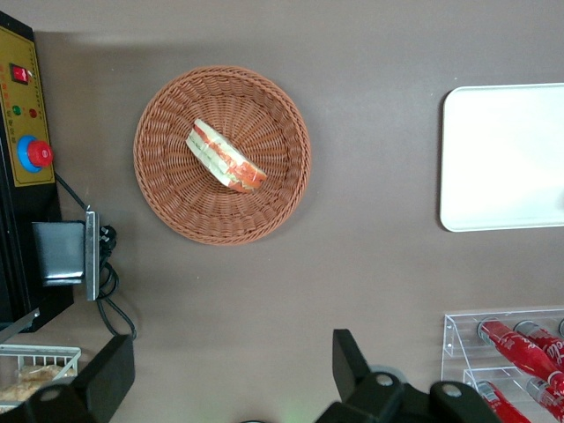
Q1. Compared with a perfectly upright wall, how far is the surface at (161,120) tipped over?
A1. 37°

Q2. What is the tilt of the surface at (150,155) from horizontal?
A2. 53°

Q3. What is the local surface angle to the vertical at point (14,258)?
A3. 21°

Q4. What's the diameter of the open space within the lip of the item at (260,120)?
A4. 27.7 cm

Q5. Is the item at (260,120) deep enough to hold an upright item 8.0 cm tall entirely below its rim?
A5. no

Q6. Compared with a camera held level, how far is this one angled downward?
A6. 82°

